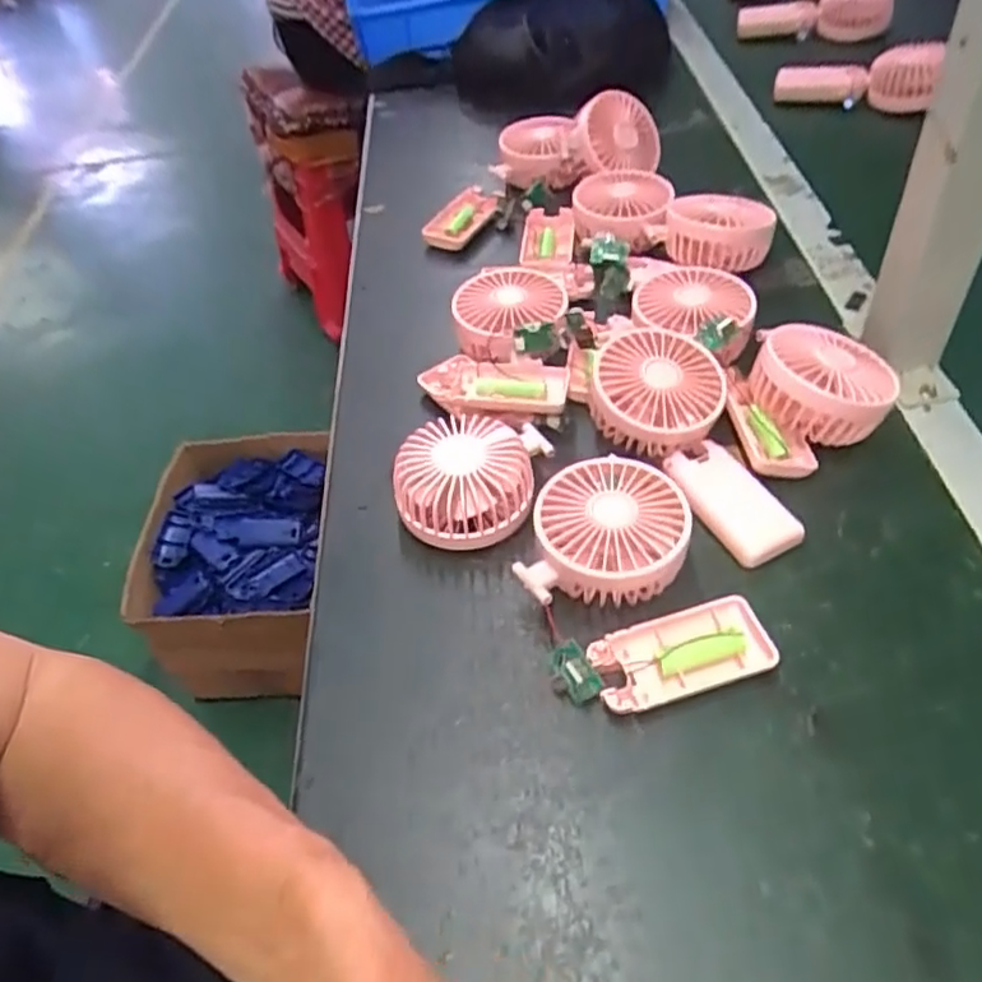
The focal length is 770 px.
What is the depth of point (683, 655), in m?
0.401
